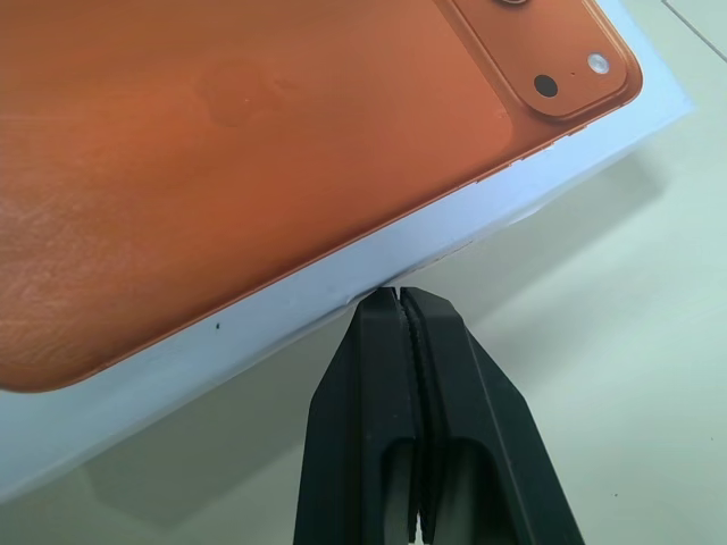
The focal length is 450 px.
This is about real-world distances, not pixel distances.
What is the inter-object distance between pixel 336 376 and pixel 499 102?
0.091 m

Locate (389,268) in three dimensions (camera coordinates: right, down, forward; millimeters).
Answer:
(7, -1, 92)

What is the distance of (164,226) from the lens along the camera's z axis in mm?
94

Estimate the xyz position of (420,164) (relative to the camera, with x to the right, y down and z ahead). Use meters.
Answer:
(0.016, -0.027, 0.111)

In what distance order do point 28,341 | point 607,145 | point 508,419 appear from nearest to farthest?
point 508,419 < point 28,341 < point 607,145

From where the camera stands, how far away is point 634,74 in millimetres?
125

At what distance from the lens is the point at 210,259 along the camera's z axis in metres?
0.094

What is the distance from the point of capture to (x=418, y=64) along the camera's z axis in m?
0.120

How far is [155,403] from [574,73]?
0.132m

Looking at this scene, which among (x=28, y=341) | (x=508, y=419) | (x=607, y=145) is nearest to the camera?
(x=508, y=419)

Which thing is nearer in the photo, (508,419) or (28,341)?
(508,419)

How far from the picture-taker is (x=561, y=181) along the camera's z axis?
0.109 m

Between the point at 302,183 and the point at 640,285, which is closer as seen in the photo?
the point at 302,183

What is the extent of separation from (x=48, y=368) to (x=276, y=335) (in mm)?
44

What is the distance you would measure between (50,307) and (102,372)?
0.019 metres

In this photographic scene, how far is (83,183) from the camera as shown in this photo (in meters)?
0.093

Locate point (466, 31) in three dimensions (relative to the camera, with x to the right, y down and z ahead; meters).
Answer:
(0.031, -0.068, 0.126)

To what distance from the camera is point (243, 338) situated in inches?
3.30

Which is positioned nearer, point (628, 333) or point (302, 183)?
point (302, 183)

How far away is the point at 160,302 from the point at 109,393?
0.065 feet

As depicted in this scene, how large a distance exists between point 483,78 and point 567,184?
0.123ft

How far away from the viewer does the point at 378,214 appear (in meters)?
0.106

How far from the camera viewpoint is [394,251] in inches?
3.67
